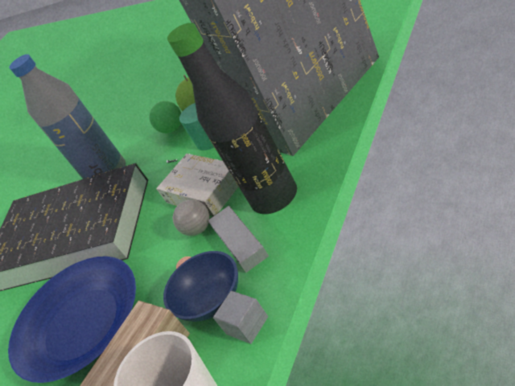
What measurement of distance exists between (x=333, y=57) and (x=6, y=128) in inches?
27.24

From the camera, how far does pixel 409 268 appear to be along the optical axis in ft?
4.51

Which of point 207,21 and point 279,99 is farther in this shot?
point 279,99

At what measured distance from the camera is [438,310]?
1.28 m

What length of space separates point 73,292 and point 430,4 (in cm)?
167.8

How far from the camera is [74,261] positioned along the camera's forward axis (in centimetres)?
78.8

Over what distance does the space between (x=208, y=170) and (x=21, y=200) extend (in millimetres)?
306

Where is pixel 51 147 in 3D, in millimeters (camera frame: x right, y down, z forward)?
(-342, -76, 1060)

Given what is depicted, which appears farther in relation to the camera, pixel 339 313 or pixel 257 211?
pixel 339 313

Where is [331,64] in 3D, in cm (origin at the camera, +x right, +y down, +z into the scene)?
(9.1, -15.9, 79.0)

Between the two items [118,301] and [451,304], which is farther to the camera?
[451,304]

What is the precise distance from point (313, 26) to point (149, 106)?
1.197 feet

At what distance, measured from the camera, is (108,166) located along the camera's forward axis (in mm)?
897

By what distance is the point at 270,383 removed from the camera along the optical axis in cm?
57.4

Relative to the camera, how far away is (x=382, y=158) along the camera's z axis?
164.8 centimetres

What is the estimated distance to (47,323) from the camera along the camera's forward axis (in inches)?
29.34

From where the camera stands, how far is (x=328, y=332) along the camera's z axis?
1.35m
